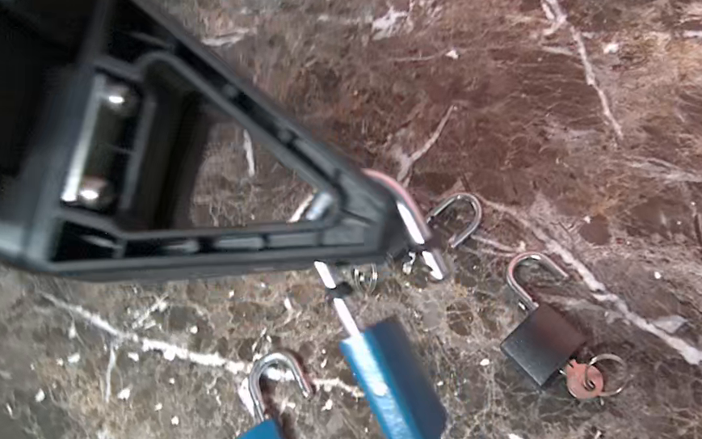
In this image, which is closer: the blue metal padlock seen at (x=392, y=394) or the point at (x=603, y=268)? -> The blue metal padlock seen at (x=392, y=394), I think.
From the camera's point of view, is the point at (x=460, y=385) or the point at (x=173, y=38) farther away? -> The point at (x=460, y=385), it's more distant.
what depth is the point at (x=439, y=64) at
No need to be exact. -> 38 centimetres, roughly.
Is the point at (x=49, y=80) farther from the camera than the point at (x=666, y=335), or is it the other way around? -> The point at (x=666, y=335) is more distant.
